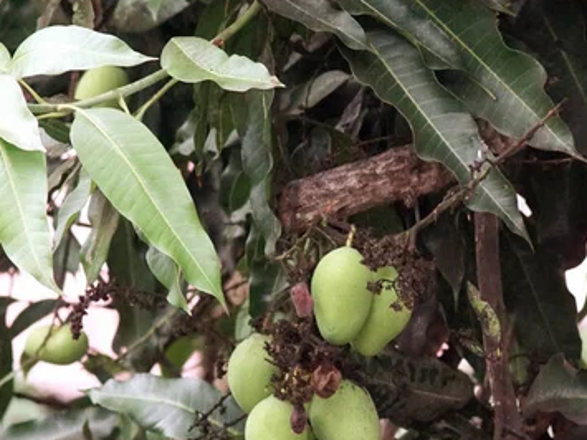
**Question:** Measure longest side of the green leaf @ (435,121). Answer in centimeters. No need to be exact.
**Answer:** 21 cm.

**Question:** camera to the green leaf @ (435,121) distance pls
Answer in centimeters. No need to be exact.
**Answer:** 172 cm.

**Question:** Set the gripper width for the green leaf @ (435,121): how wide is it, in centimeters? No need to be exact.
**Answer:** 5 cm.

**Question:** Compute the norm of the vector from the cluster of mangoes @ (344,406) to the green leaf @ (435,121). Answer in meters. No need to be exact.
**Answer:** 0.25 m.

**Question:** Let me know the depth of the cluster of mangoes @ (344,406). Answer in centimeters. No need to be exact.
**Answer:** 174 cm.

